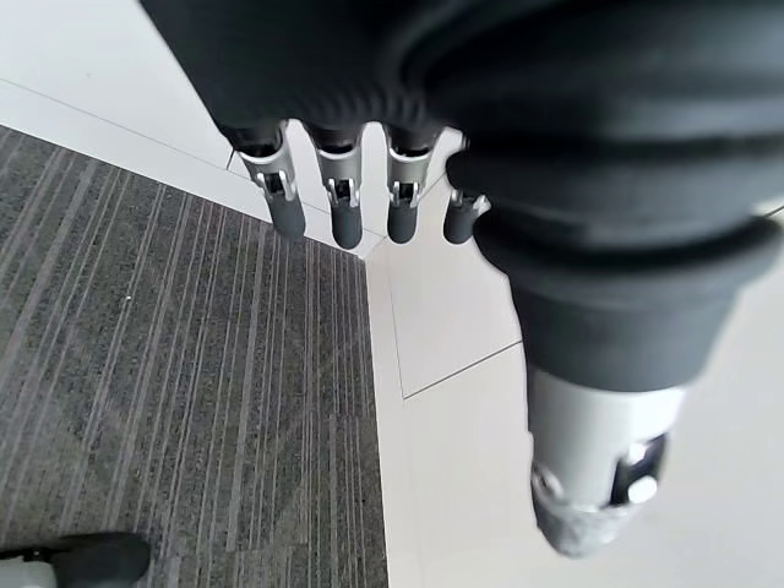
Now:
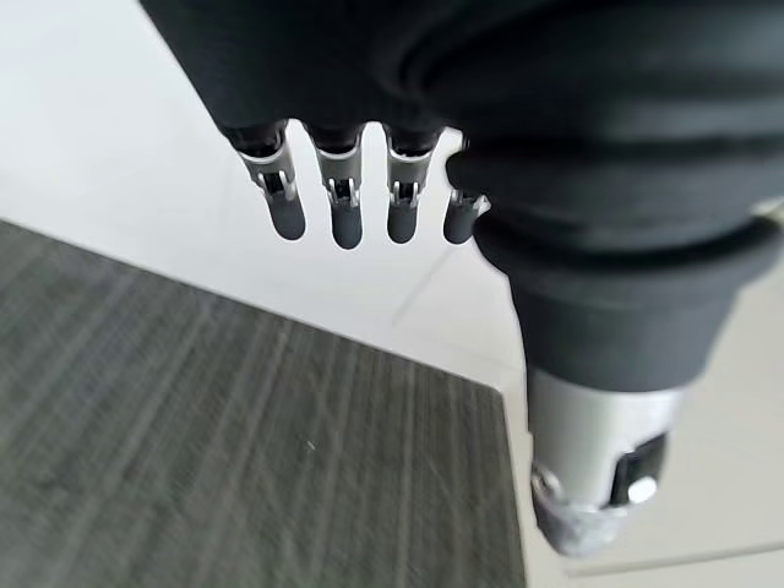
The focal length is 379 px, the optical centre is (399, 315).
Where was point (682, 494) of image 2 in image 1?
[496, 307]
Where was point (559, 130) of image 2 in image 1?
on the gripper
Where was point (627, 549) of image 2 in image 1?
[453, 365]
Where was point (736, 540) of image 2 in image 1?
hidden
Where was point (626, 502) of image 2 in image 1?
on the gripper
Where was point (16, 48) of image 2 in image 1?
out of view
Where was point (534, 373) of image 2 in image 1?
on the gripper
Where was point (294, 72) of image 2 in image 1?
on the gripper
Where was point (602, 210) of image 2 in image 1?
on the gripper
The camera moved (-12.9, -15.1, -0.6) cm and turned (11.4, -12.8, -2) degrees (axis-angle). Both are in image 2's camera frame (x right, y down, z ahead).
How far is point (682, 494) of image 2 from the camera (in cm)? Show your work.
Match in image 1: (496, 307)
Lens distortion: small
Corrected for the turn = (496, 307) rotated by (-11.4, 12.8, 2) degrees = (595, 392)
Shift in y = 392 - 494 = -102 px
Pixels from centre = 392 - 315 = 77 px
Depth = (focal length · move down - pixels from centre · move ahead) / shift = (379 · (-15.1) - 77 · (-0.6)) / (-102) = (-5722.9 - (-46.2)) / (-102) = -5676.7 / (-102) = 55.7 cm
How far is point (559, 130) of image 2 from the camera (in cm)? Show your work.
Match in image 1: it moves with the camera, so can't triangulate
Depth by eye ≈ 4.7 cm
